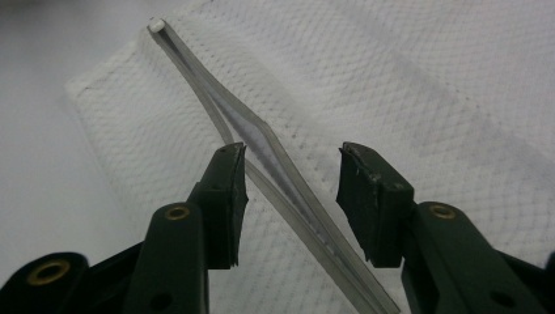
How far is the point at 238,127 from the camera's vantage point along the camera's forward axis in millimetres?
175

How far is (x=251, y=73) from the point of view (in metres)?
0.188

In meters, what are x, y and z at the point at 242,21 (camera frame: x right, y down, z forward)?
(-0.025, -0.101, 0.209)

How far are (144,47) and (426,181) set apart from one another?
0.706 feet

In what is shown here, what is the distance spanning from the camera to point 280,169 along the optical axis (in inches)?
6.31

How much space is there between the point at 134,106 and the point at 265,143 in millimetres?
100

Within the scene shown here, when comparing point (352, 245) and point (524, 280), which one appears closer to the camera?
point (524, 280)

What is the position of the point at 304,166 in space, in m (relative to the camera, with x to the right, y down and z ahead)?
(0.015, 0.005, 0.157)

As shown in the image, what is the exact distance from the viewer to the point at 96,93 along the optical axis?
204 mm

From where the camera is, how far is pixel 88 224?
0.547 feet

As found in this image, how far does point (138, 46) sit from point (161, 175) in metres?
0.115

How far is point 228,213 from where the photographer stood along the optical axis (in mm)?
75

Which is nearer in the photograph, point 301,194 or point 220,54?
point 301,194

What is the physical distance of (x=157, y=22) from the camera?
0.738 ft

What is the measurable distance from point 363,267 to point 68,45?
0.903 feet

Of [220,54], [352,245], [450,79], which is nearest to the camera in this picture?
[352,245]

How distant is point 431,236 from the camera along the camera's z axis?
63mm

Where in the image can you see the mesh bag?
[405, 79]
